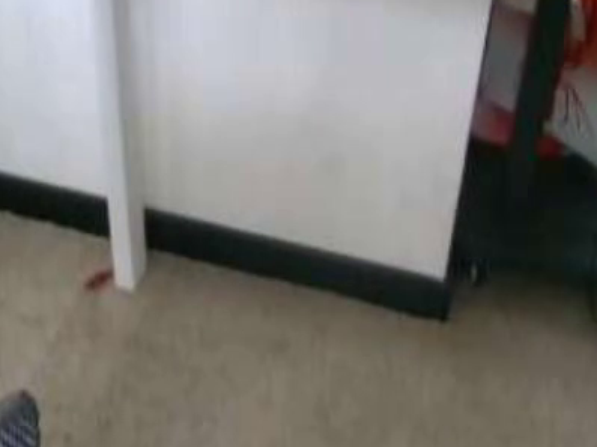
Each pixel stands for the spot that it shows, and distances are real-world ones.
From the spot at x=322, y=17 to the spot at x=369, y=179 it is 0.166m.
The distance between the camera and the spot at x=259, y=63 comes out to 0.913m.
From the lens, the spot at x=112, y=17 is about 0.828m away.
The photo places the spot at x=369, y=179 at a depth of 0.944m.
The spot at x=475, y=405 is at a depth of 0.885m.
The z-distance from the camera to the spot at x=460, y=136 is 0.901m.
